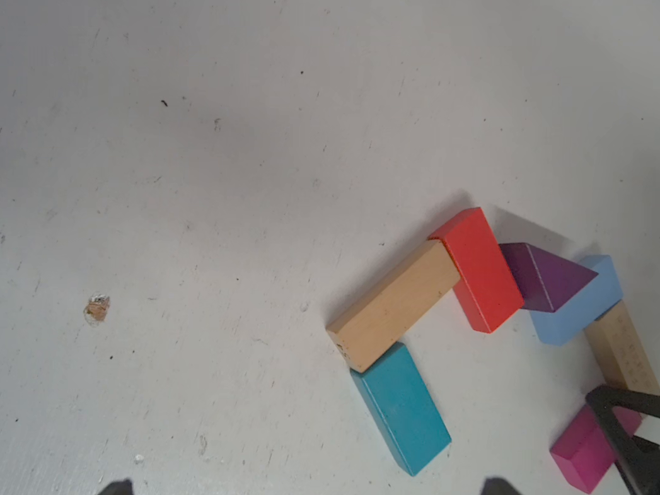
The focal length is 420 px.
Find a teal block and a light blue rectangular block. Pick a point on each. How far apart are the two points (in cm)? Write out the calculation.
Teal block: pixel (394, 391), depth ≈ 21.9 cm
Light blue rectangular block: pixel (562, 323), depth ≈ 25.5 cm
Offset across the image ≈ 11.4 cm
Depth offset = 25.5 - 21.9 = 3.6 cm
Straight-line distance = √(offset across the image² + depth offset²) = √(11.4² + 3.6²) = 12.0 cm
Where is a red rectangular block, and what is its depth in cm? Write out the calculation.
Pixel: (486, 289)
Opposite edges: (453, 217), (501, 323)
Size in pixels = √((501 - 453)² + (323 - 217)²) = 116 px
Actual size ≈ 6.3 cm
Depth = focal length × actual size / size in pixels = 420 × 6.3 / 116 = 22.8 cm
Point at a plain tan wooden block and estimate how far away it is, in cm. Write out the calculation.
Pixel: (415, 284)
Opposite edges: (341, 352), (450, 257)
Size in pixels = √((450 - 341)² + (352 - 257)²) = 145 px
Actual size ≈ 7.8 cm
Depth = focal length × actual size / size in pixels = 420 × 7.8 / 145 = 22.6 cm
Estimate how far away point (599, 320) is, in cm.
26.7
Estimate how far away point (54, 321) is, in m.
0.182
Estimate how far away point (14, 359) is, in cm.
17.7
